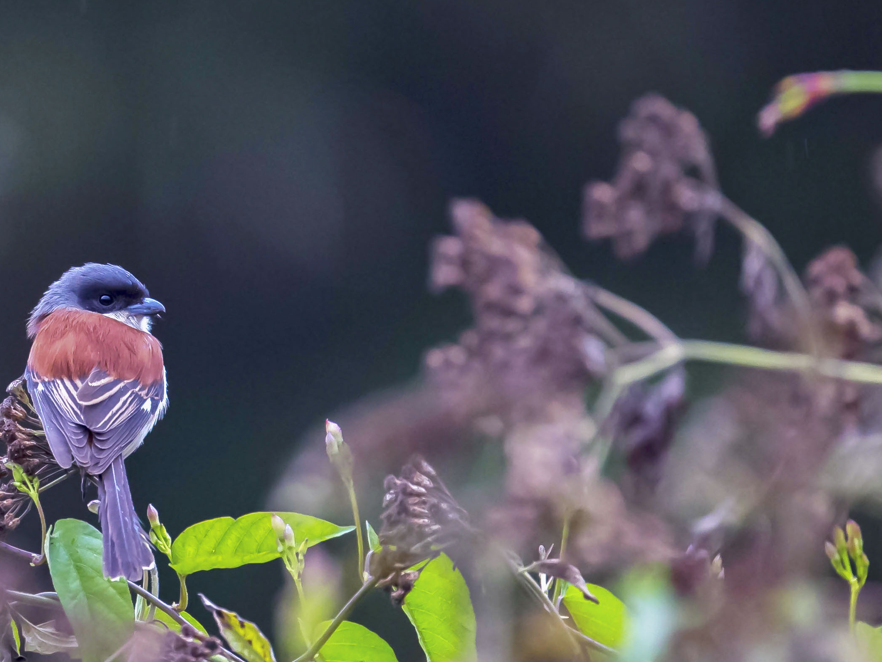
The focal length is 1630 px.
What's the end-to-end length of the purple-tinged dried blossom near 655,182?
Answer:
7.3 cm.
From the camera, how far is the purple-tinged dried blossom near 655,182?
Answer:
75.1 cm.
